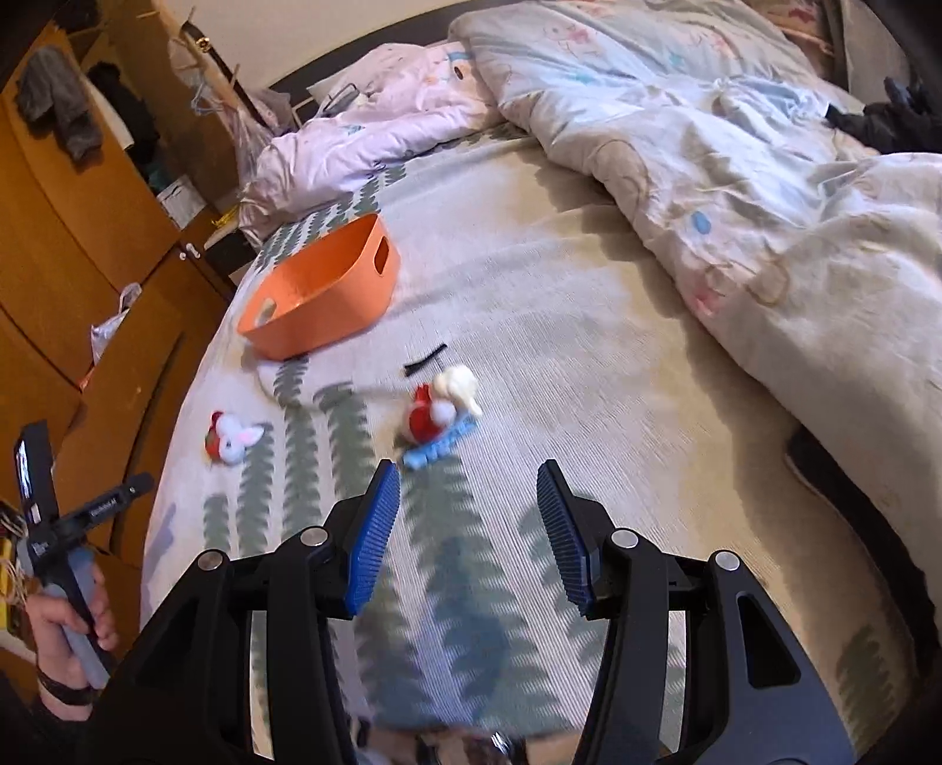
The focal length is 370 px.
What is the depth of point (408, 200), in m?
0.55
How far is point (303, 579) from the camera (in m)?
0.06
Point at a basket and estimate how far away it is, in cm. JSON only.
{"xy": [321, 295], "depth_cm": 31.0}
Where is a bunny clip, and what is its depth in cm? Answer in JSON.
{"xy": [233, 442], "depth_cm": 31.6}
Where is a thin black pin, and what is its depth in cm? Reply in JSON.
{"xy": [424, 361], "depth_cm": 27.9}
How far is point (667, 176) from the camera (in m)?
0.25
